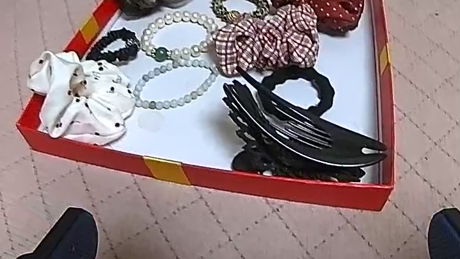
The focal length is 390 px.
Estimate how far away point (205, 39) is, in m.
0.34
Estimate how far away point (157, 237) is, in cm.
22.4
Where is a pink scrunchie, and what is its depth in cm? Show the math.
Location: (283, 40)
Endpoints: (214, 46), (318, 34)
Apparent span = √((318 − 214)² + (46 − 34)²) = 105 px
Actual span ≈ 8.0 cm
Depth = focal length × actual span ÷ apparent span = 390 × 8.0 ÷ 105 = 29.7 cm
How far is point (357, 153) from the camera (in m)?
0.23
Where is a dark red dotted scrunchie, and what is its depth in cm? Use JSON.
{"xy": [336, 2], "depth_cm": 33.5}
